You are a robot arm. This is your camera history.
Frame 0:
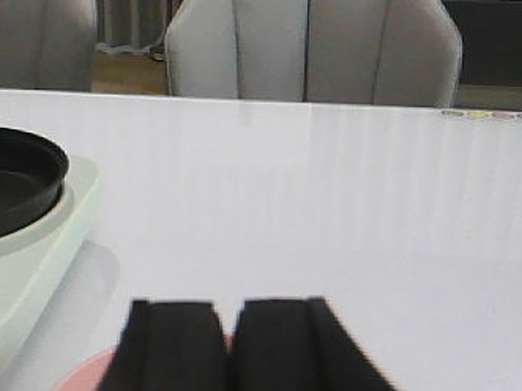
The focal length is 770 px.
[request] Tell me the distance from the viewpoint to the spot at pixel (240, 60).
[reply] Roughly 4.3 ft from the viewpoint.
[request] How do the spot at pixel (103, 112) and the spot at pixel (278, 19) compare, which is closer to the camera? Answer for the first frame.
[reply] The spot at pixel (103, 112), by the look of it.
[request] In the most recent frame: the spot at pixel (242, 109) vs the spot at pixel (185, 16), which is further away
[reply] The spot at pixel (185, 16) is further.
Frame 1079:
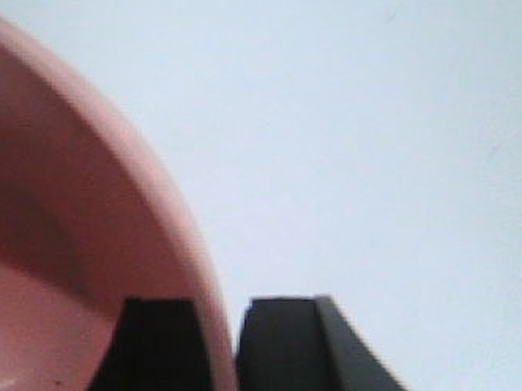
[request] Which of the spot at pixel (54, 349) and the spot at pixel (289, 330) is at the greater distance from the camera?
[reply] Farther: the spot at pixel (54, 349)
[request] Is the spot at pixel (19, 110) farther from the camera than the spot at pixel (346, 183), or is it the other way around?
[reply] My answer is the spot at pixel (346, 183).
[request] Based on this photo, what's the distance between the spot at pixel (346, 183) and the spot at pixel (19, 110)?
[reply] They're about 1.0 ft apart.
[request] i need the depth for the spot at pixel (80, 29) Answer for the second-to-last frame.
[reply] 4.3 ft.
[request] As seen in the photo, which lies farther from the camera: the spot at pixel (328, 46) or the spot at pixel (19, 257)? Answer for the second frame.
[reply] The spot at pixel (328, 46), I'd say.
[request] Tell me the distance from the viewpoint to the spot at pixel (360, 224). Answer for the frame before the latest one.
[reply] 2.1 ft, roughly.
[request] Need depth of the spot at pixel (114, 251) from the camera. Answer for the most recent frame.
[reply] Looks like 0.5 ft.
